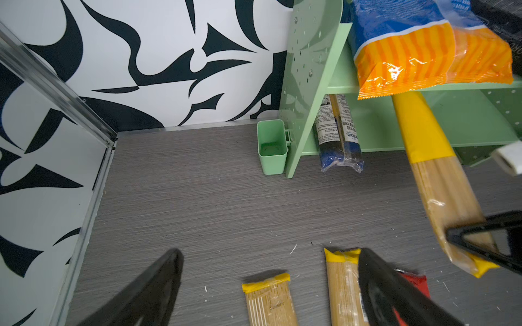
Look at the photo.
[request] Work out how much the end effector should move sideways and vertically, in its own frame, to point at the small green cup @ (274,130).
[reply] Right 21 millimetres, down 56 millimetres.
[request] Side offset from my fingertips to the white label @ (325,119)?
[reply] Right 120 millimetres.
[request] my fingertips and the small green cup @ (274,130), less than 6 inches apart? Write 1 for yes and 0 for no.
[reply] 0
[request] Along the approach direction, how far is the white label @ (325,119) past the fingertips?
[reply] 297 millimetres.
